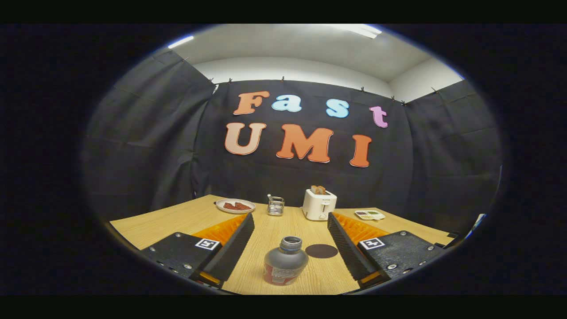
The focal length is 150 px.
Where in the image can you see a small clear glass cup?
[276, 206]

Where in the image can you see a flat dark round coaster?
(321, 251)

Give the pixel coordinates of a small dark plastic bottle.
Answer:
(285,267)

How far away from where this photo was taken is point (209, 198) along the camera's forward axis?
875 mm

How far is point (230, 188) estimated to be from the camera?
3.457ft

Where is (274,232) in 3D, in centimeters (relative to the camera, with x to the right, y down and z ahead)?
(-4.9, 32.1, 54.2)

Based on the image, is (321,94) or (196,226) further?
(321,94)

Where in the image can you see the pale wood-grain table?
[164,221]

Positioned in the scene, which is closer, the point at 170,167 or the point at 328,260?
the point at 328,260

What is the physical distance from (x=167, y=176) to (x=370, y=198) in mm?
1588

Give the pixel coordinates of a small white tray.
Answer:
(370, 215)

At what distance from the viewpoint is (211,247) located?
0.228ft

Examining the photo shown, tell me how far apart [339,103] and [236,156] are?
3.174ft

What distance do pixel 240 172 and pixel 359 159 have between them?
929 mm

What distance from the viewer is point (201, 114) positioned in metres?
1.030

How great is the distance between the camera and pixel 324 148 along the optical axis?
3.422 ft

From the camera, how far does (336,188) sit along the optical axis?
41.07 inches

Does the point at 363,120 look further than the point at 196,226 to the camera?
Yes

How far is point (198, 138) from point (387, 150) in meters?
1.620

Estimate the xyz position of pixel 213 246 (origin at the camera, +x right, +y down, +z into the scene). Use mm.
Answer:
(-48, 60, 71)

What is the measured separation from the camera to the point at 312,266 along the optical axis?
30.8 centimetres

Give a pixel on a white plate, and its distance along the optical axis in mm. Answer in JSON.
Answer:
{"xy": [234, 206], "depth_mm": 765}

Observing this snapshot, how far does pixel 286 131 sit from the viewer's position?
1.042 m
